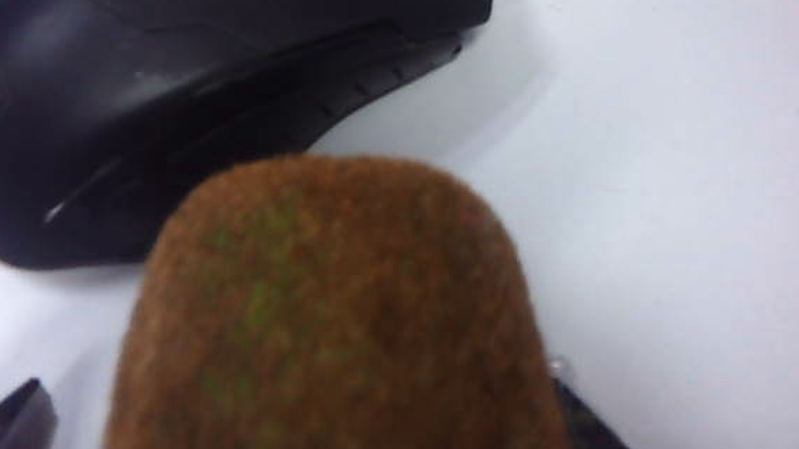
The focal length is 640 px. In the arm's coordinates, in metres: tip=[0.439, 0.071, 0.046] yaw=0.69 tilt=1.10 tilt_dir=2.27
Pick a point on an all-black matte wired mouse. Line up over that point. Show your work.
All-black matte wired mouse: at (199, 41)
Spot straight below the gripper: (304, 406)
Offset right in the image ≈ -0.019 m
Offset up in the image ≈ 0.052 m
Image right, in the arm's axes = (cos(yaw), sin(yaw)) = (cos(0.69), sin(0.69)) = (0.771, 0.637)
Image up, in the arm's axes = (-sin(yaw), cos(yaw)) = (-0.637, 0.771)
Move = offset right × image right + offset up × image up = -0.019 × (0.771, 0.637) + 0.052 × (-0.637, 0.771) = (-0.048, 0.028) m
New position = tip + move = (0.439, 0.071) + (-0.048, 0.028) = (0.391, 0.099) m
Length of the move = √((-0.048)² + 0.028²) = 0.056 m
Already lined up (within 0.02 m)? 0.056 ≥ 0.02, so no
